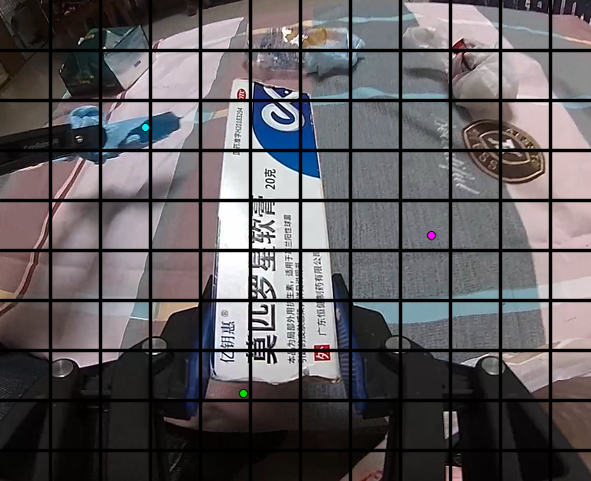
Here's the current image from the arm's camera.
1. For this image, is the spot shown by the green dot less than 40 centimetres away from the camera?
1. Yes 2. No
1.
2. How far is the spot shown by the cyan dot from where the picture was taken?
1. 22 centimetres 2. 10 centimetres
1.
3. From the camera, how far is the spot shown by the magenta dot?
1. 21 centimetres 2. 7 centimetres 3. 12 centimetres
1.
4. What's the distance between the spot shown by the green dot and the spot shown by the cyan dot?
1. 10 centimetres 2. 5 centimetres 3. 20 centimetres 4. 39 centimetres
3.
